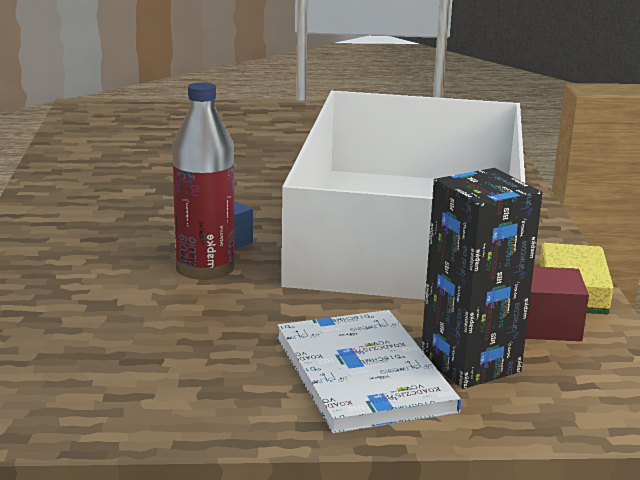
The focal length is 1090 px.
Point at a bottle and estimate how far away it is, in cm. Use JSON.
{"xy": [203, 190], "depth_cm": 118.5}
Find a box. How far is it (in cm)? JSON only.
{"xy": [479, 275], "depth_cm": 98.3}
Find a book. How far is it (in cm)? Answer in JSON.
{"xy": [366, 371], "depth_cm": 102.5}
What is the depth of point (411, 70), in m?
5.248
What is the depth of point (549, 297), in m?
1.102
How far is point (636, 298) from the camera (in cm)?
306.1
